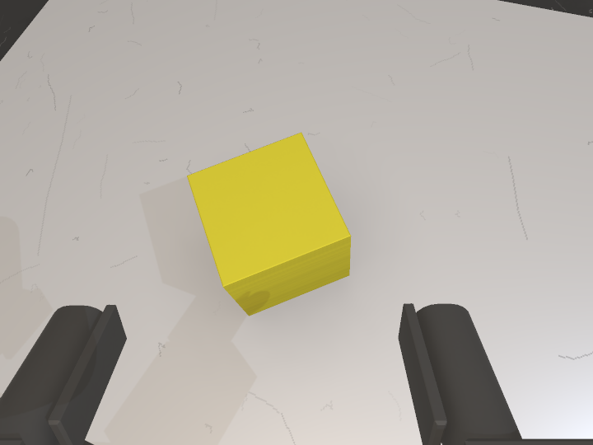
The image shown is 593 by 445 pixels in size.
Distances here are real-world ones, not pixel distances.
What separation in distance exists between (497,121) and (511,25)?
6.1cm

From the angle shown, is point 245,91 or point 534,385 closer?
point 534,385

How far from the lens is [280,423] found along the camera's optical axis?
168 millimetres

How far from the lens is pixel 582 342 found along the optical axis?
0.556 feet

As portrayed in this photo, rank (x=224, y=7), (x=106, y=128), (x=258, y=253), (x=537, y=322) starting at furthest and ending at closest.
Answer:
(x=224, y=7), (x=106, y=128), (x=537, y=322), (x=258, y=253)

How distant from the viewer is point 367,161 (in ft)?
0.686

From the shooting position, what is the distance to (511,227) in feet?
0.623

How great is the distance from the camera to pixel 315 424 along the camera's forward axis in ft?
0.547

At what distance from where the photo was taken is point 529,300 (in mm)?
177

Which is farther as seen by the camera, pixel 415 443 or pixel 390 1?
pixel 390 1

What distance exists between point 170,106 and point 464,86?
0.484 feet

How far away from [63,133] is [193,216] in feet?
0.289

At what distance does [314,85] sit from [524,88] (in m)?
0.101

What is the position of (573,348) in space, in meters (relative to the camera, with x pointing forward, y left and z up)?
(0.169, -0.103, -0.047)

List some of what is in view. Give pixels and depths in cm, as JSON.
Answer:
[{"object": "block", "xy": [272, 224], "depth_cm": 15.2}]

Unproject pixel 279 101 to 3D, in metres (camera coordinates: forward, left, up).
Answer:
(0.228, 0.008, 0.061)

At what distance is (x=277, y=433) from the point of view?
0.548 ft

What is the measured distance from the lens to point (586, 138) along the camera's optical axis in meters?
0.203
